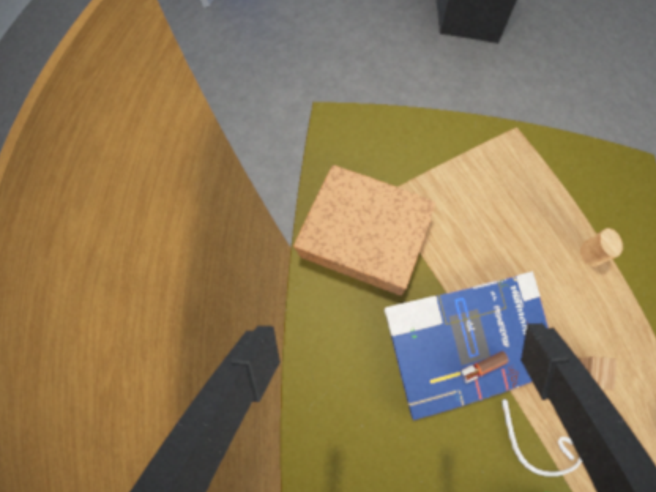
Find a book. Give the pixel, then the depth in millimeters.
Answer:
(462,342), 330 millimeters

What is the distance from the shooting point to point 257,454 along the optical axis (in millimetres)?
737

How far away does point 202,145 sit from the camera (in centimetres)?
48.5

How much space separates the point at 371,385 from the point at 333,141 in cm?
29.0

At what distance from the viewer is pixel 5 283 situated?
0.575 ft

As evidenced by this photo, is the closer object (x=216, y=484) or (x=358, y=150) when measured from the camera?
(x=358, y=150)

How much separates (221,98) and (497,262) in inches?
58.60

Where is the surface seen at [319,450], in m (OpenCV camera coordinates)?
(-0.016, 0.208, 0.323)

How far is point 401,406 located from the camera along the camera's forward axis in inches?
12.96

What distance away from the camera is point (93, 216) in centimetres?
27.5

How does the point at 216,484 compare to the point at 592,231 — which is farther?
the point at 216,484

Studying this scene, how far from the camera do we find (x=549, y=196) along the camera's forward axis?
0.384 meters

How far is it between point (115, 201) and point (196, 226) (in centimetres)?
18.5

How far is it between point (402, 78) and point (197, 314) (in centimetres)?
136.9

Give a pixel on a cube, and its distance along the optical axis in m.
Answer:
[601,369], 0.279 m

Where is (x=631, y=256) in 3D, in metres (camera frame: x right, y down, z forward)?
(0.403, 0.007, 0.348)

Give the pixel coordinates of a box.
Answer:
[365, 229]

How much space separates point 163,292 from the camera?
40.2cm

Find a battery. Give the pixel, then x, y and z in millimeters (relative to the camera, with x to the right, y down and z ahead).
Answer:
(483, 366), at (150, 118, 307)

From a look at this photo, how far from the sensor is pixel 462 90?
1399 mm

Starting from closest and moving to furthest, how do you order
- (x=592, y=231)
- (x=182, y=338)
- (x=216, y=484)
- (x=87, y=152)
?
(x=87, y=152) < (x=592, y=231) < (x=182, y=338) < (x=216, y=484)
